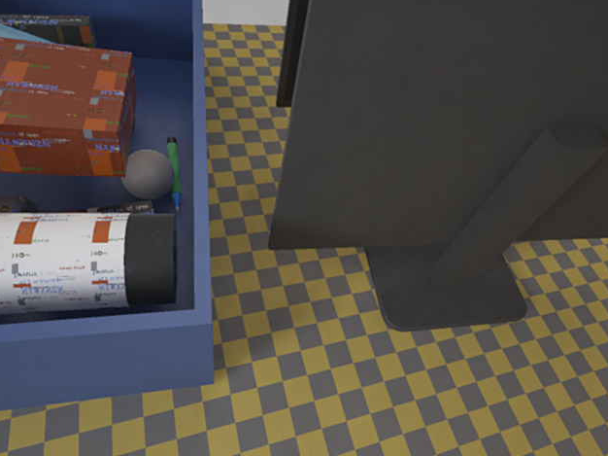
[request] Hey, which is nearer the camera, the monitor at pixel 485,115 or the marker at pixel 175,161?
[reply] the monitor
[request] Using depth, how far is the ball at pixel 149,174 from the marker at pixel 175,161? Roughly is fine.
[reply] ~8cm
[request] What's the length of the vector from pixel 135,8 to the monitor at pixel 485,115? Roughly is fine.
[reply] ~61cm
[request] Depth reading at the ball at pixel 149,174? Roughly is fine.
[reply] ~54cm
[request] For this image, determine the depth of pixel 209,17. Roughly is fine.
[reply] ~229cm
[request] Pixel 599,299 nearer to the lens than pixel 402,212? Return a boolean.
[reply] false
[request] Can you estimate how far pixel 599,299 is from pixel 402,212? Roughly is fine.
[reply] ~40cm
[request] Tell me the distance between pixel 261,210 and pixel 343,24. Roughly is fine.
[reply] ~37cm
